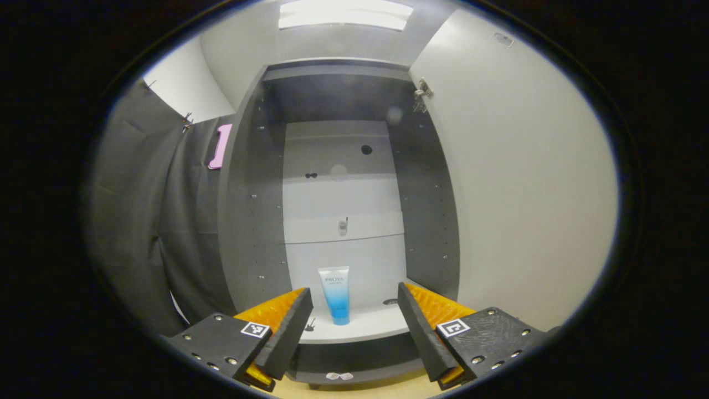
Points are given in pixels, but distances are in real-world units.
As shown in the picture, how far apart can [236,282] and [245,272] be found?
0.107 feet

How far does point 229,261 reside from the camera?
0.628ft

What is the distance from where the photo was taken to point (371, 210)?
1.719ft

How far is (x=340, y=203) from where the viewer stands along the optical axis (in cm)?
51.5

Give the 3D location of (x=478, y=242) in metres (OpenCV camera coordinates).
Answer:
(0.195, 0.072, 0.216)

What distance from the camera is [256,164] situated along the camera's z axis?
0.314 meters

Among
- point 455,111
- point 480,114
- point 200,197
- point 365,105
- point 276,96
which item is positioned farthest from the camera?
point 200,197

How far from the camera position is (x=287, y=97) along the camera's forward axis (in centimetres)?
40.2

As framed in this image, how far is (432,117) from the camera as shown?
30.7 centimetres

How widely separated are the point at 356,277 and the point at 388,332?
0.906 feet

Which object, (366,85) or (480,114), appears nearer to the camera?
(480,114)

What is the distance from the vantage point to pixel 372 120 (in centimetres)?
59.6

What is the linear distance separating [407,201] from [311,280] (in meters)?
0.376

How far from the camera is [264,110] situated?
1.085ft

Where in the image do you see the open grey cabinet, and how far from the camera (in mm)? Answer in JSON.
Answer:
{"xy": [260, 221], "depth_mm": 322}

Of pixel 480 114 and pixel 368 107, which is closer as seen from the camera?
pixel 480 114

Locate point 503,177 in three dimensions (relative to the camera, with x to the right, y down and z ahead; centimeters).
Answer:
(20.3, -3.6, 17.2)

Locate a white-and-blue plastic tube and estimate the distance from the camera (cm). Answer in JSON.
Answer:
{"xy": [335, 293], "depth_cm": 27.0}

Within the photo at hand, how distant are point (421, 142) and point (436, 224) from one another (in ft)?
0.716
